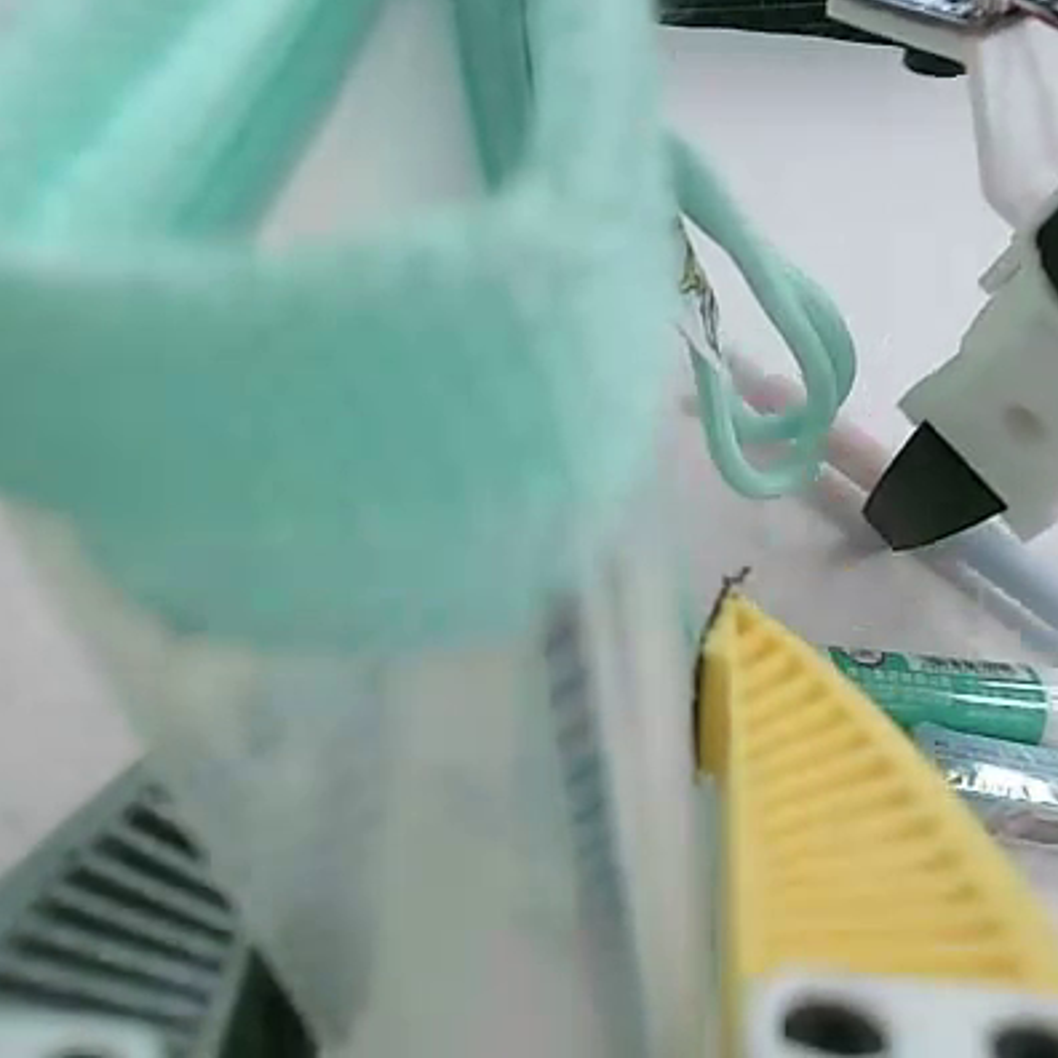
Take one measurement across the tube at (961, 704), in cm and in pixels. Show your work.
Actual span ≈ 1.6 cm
Edges: (959, 731), (966, 660)
Span in the image = √((966 - 959)² + (731 - 660)²) = 71 px
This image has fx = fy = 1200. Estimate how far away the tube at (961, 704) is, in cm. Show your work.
Distance = focal length × actual span / span in the image = 1200 × 1.6 / 71 = 27.0 cm
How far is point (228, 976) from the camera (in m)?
0.103
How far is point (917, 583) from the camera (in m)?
0.308
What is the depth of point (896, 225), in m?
0.411
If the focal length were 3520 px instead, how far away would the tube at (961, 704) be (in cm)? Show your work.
Distance = focal length × actual span / span in the image = 3520 × 1.6 / 71 = 79.3 cm
